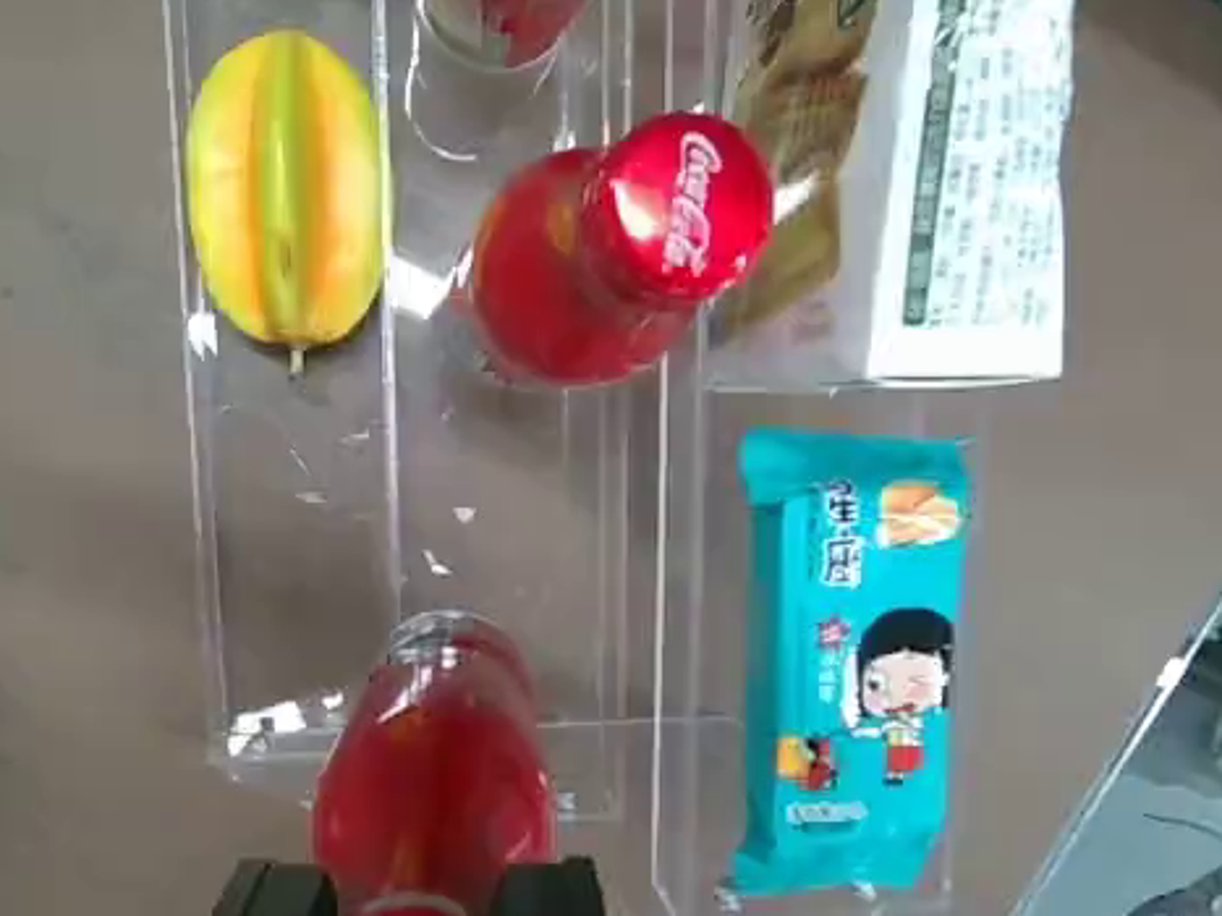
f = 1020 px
the blue snack packet size along longest axis - 4.6 in
gripper opening for the blue snack packet - 2.0 in
distance from camera to the pointed yellow fruit - 13.0 in
front-most of the blue snack packet, the printed box - The printed box
true distance the blue snack packet at column 841, row 658 to the printed box at column 919, row 163 - 4.7 in
